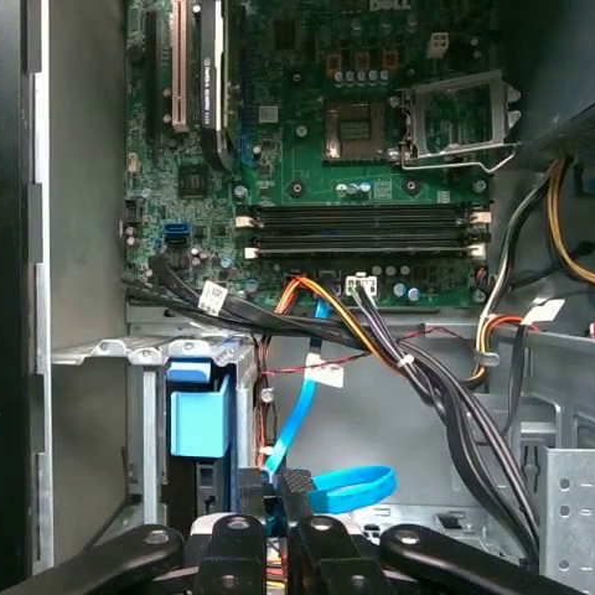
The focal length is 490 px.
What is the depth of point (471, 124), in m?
0.310
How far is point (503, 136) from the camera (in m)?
0.292
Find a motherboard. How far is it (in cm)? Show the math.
Pixel: (320, 139)
Edges: (128, 149), (509, 155)
Span in pixels = √((509 − 128)² + (155 − 149)²) = 381 px
True span ≈ 24.7 cm
Distance = focal length × true span / span in pixels = 490 × 24.7 / 381 = 31.8 cm
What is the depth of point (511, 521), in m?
0.216
